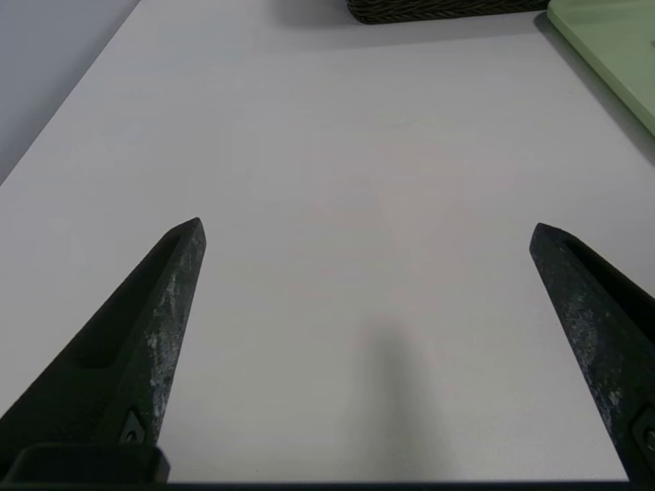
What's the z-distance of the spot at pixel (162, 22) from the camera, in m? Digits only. 0.480
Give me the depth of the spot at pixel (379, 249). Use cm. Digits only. 22.9
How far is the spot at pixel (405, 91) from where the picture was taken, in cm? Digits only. 33.6
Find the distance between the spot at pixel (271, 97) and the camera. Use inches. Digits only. 13.6
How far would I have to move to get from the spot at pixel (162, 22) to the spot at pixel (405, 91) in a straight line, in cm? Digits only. 30.7
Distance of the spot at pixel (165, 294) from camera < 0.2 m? Yes.
